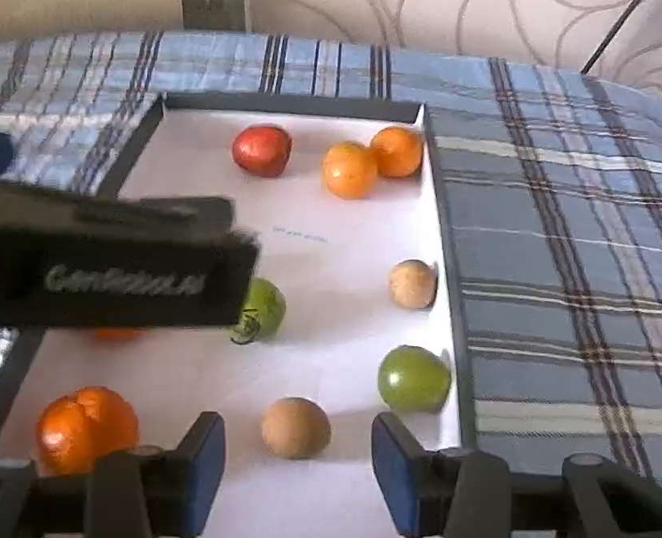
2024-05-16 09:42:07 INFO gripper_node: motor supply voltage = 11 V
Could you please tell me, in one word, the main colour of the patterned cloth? Blue
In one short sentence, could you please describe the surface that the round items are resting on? They are resting on the white base of a shallow, dark-edged tray.
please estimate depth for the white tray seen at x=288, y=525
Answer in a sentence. It's 8.1 in away.
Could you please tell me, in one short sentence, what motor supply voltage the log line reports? The log line reports a motor supply voltage of 11 V.
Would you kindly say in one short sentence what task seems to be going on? A gripper seems to be picking up or sorting round, fruit-like items.
